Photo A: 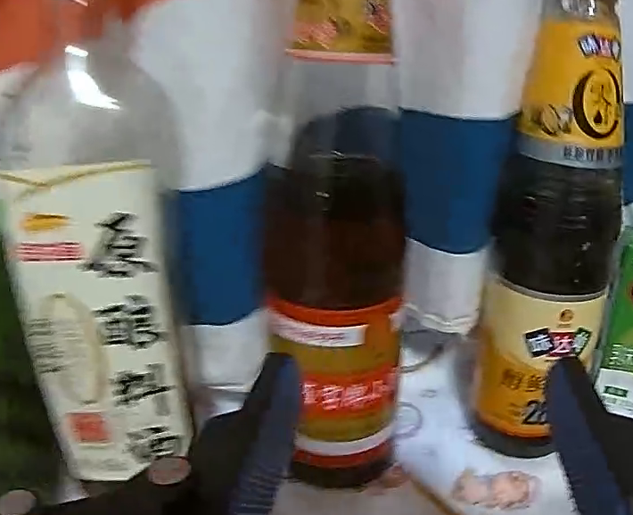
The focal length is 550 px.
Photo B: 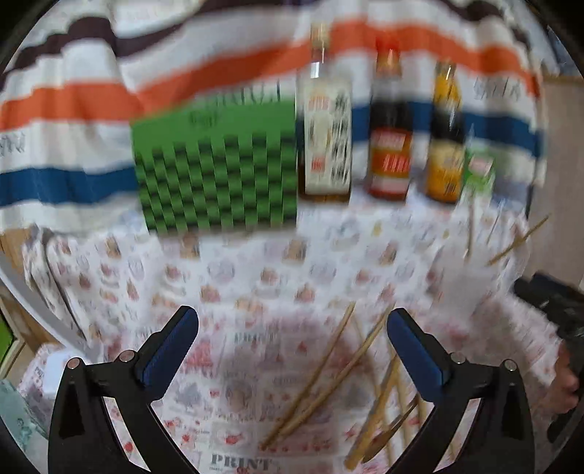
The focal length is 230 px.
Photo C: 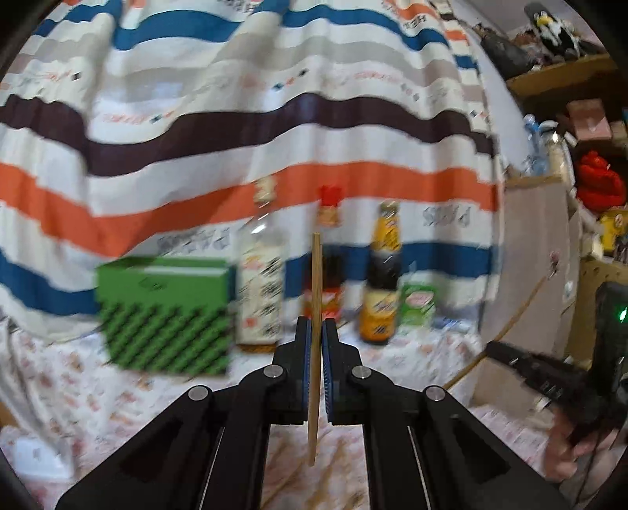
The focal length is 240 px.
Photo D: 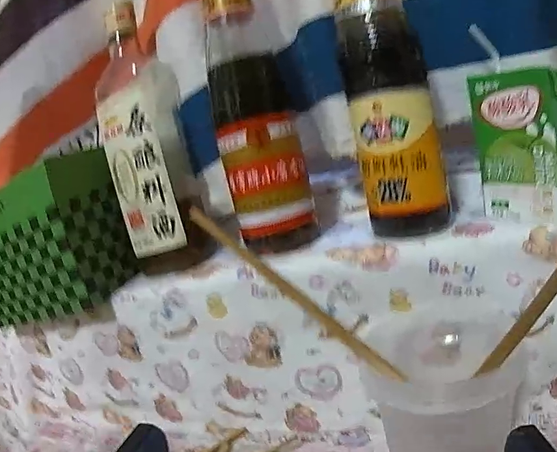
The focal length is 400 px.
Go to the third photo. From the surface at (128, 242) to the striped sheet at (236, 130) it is 9.3 inches.
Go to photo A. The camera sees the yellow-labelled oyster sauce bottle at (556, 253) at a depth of 8.6 inches.
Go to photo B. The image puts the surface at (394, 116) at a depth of 9.6 inches.
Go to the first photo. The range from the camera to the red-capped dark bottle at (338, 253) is 8.3 inches.
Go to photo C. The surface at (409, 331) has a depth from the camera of 16.7 inches.
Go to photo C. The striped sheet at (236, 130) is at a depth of 12.7 inches.
